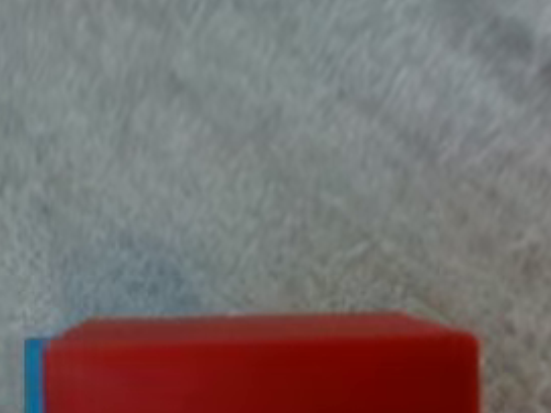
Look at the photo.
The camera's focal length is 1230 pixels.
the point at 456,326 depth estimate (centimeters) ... 31.4
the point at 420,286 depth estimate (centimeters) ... 31.6
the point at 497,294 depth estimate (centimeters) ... 31.5
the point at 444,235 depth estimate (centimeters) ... 31.8
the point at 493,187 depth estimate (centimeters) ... 31.9
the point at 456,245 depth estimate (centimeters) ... 31.8
